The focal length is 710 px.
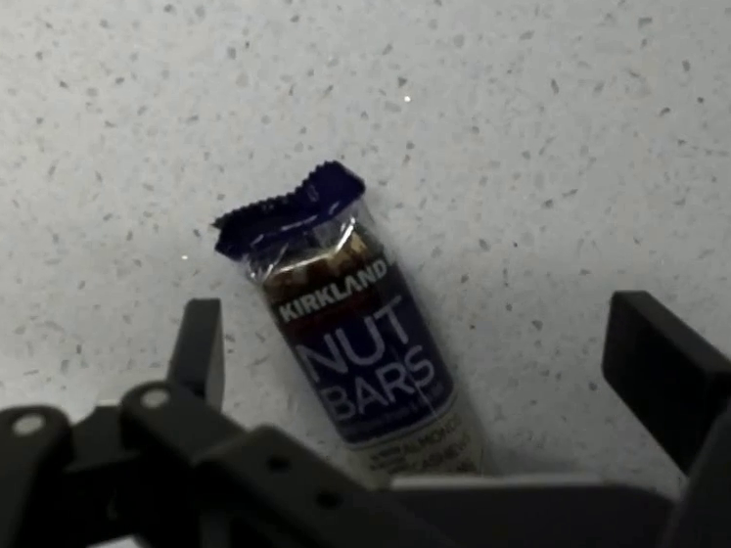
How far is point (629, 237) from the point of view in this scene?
0.663ft

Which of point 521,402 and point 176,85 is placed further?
point 521,402

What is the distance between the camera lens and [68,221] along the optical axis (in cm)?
19.4

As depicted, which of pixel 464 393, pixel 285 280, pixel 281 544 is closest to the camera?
pixel 281 544

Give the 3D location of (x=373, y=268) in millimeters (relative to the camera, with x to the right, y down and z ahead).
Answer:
(2, -1, 183)

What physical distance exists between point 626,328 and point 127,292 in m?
0.13

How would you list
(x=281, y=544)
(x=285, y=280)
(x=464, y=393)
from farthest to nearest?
1. (x=464, y=393)
2. (x=285, y=280)
3. (x=281, y=544)

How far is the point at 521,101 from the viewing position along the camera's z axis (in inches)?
7.52

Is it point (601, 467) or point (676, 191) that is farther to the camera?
point (601, 467)

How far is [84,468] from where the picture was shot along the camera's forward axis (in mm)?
103

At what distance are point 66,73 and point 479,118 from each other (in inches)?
4.38

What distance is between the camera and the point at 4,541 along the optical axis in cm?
8.0

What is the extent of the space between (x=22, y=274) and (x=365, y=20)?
0.12 metres

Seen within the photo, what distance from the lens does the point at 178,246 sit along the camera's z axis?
0.20 m

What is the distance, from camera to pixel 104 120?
7.35 inches

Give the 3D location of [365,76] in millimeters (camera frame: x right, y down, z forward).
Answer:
(0, -52, 187)

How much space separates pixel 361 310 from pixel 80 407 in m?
0.09

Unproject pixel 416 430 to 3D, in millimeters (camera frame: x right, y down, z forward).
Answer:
(13, 41, 194)

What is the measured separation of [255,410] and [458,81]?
0.11 metres

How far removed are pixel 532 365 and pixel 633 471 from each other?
4.5 centimetres

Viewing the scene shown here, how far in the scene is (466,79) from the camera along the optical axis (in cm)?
18.9

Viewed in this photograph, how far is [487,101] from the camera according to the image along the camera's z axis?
19.0 cm
